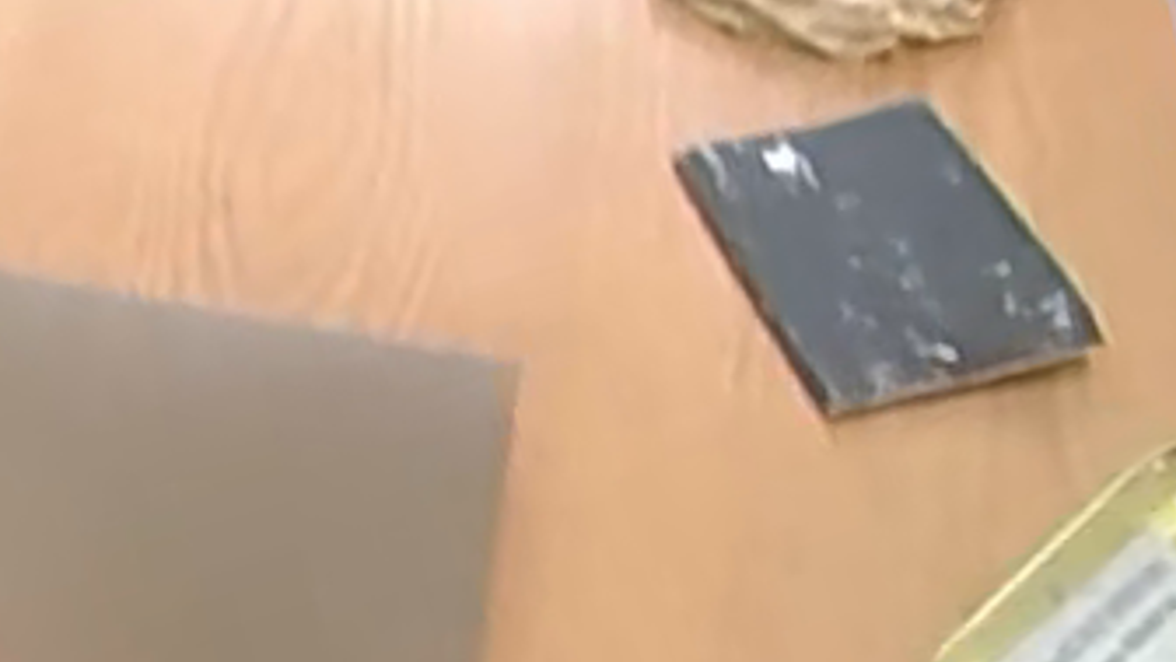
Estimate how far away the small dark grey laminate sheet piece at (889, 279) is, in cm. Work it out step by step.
Opposite edges: (676, 155), (1102, 341)
True size ~ 15.9 cm
Apparent size = sqrt((1102 - 676)**2 + (341 - 155)**2) = 465 px
Focal length ~ 1990 px
Depth = focal length * true size / apparent size = 1990 * 15.9 / 465 = 68.0 cm
